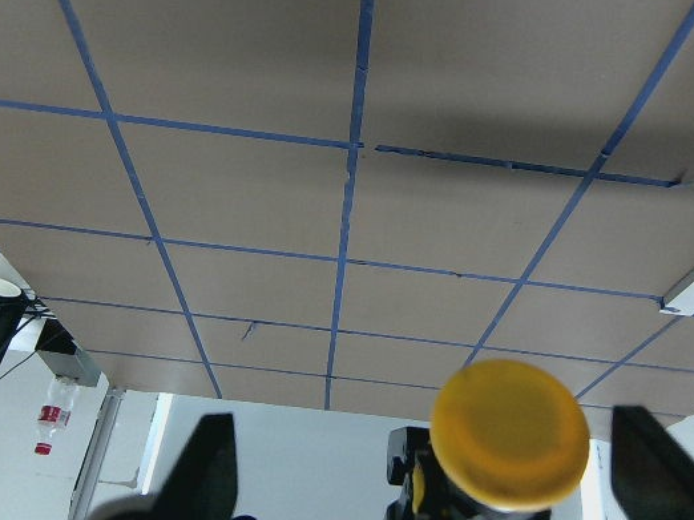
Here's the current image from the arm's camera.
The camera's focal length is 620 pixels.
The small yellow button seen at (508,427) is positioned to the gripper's right.
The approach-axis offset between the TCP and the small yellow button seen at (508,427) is 56 mm.
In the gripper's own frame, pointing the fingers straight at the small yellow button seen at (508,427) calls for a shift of 35 mm to the right and 27 mm down.
